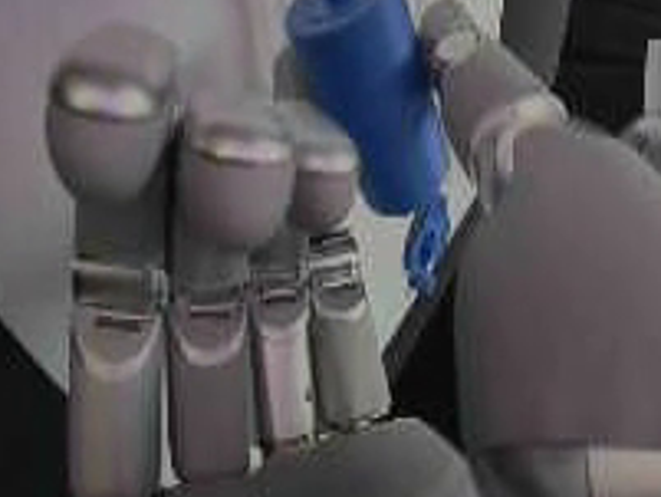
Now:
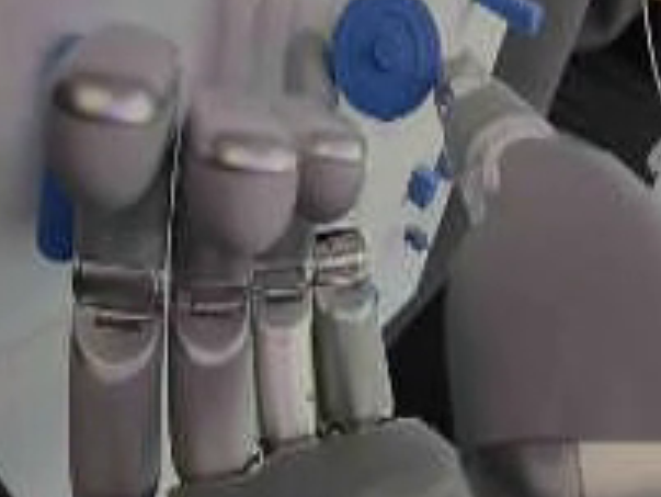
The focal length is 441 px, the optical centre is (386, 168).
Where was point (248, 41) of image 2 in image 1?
[273, 6]
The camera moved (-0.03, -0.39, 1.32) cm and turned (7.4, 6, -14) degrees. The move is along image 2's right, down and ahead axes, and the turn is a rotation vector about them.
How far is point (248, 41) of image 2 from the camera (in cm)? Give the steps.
Match in image 1: (273, 6)
Lens distortion: too large to triangulate
Depth ≈ 14.9 cm
